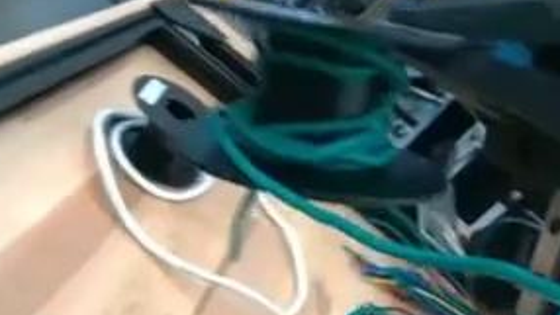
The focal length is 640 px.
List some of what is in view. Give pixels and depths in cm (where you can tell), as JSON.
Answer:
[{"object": "white cord", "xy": [216, 280]}, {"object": "black spool", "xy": [318, 85], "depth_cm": 15.5}]

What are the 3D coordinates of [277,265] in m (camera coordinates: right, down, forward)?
(-0.002, 0.070, 0.408)

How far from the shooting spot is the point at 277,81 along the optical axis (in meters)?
0.15

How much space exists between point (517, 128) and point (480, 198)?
495mm

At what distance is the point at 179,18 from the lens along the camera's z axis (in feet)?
1.82

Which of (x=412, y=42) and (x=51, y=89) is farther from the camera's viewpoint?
(x=51, y=89)

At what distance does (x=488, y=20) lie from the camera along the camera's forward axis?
0.17m

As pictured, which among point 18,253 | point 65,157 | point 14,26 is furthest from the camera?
point 14,26

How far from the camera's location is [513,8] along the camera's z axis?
174mm

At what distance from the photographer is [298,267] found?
0.42 meters

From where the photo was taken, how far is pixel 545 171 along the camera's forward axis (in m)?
0.20

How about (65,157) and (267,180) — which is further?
(65,157)

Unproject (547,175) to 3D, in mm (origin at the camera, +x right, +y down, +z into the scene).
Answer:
(86, 6, 203)

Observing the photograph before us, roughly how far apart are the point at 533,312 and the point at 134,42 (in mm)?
360

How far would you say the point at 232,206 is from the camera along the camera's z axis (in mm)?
427

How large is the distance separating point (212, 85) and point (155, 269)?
24.2 centimetres

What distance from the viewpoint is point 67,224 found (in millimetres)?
313

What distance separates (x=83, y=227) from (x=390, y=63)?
210mm
